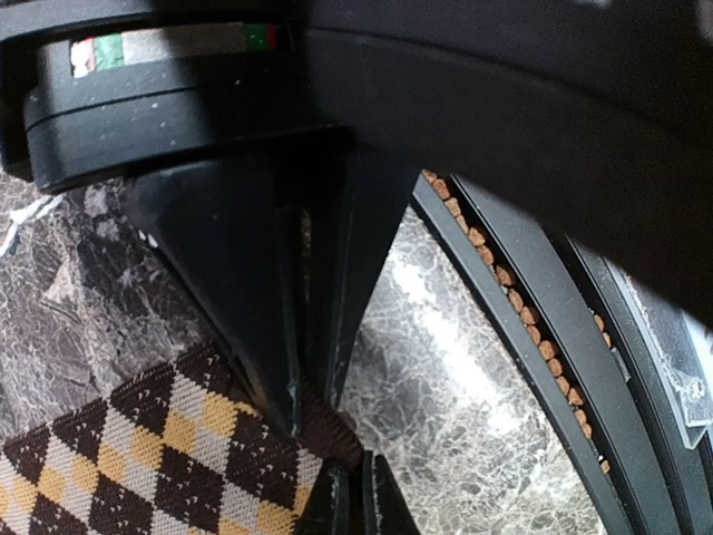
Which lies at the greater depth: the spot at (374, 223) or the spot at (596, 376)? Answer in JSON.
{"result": "spot at (596, 376)"}
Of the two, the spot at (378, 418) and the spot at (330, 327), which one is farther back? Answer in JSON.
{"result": "spot at (378, 418)"}
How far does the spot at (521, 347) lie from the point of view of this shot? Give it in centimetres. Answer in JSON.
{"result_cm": 12.6}
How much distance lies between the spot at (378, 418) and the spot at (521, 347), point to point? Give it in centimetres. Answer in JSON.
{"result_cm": 5.7}
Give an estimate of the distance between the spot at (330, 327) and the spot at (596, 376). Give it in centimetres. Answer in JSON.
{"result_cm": 11.6}
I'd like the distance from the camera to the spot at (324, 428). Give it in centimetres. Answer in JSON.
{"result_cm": 9.8}
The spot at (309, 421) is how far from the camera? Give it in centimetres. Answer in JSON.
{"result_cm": 9.9}
